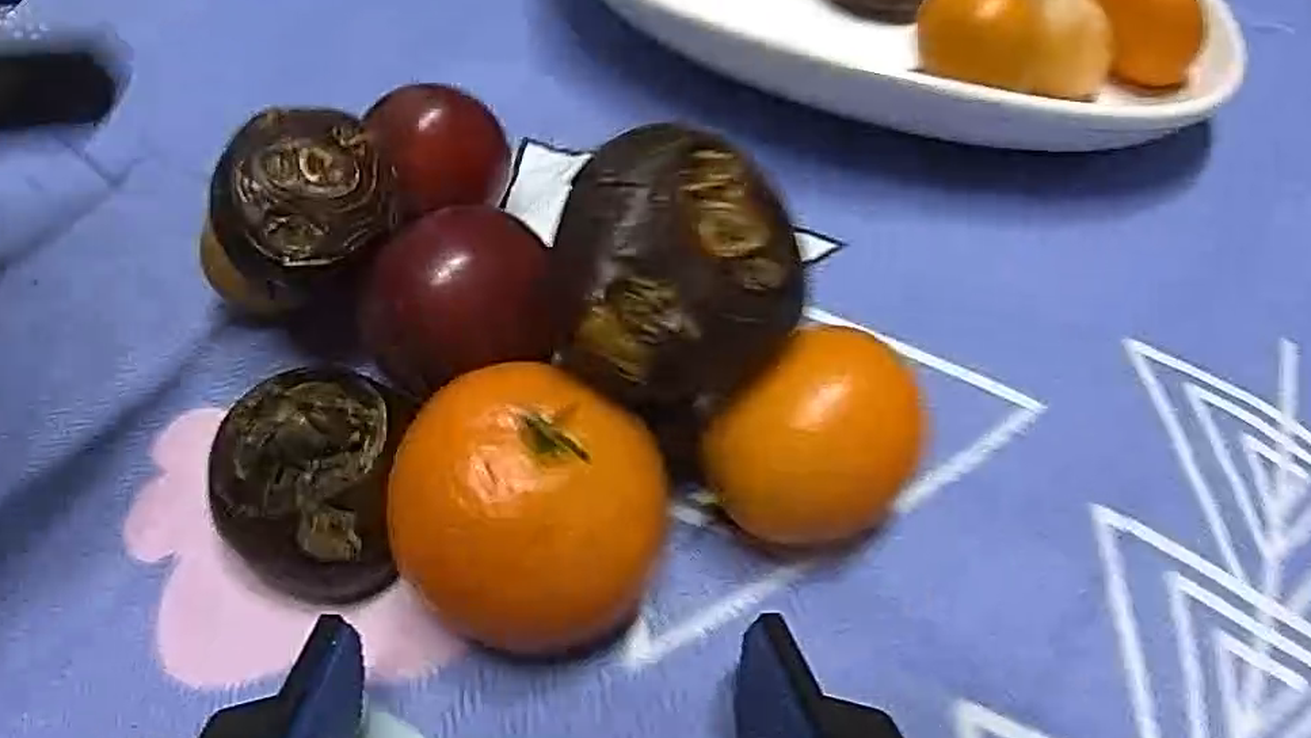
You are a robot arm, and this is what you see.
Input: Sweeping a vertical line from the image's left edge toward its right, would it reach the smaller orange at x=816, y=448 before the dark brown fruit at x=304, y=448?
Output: no
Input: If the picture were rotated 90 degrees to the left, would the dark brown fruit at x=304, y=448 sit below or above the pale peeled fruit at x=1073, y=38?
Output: below
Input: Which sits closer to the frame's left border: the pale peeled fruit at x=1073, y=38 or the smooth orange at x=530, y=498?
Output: the smooth orange
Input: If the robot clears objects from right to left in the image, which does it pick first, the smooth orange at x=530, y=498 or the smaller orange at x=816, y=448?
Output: the smaller orange
